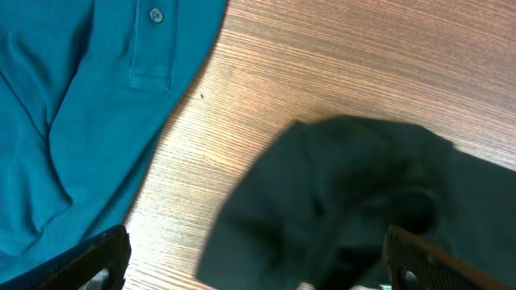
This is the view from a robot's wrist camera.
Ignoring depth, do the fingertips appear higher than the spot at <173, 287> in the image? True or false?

true

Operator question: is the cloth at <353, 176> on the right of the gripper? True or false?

true

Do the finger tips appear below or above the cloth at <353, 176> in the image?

below

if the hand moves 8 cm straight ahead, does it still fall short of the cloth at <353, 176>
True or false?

true

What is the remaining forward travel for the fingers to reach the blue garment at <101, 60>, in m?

0.171 m

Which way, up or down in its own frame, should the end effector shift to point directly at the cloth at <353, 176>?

down

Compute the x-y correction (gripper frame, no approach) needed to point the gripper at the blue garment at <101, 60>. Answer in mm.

left 140 mm / up 38 mm

